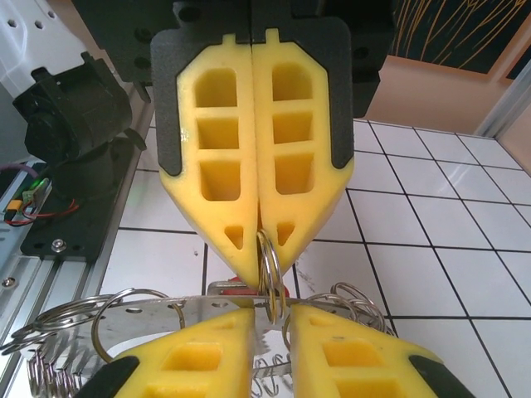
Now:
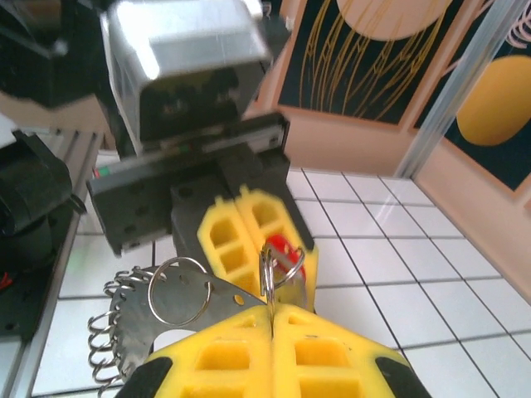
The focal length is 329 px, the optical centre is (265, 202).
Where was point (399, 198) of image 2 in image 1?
[479, 159]
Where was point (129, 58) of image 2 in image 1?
out of view
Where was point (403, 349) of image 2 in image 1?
[471, 318]
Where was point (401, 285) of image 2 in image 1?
[473, 251]
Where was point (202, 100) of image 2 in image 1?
out of view
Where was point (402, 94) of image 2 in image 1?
[499, 34]
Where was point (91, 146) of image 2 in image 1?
hidden
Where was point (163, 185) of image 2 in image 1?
moved
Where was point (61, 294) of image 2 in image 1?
[122, 224]
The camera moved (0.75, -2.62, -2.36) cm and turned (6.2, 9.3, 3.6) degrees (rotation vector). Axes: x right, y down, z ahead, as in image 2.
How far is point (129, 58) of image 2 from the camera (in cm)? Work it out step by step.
Same point in image 1: out of view, so can't triangulate
Estimated depth ≈ 8.6 cm
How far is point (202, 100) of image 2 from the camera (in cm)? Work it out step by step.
Same point in image 1: out of view, so can't triangulate
Estimated depth ≈ 11.0 cm
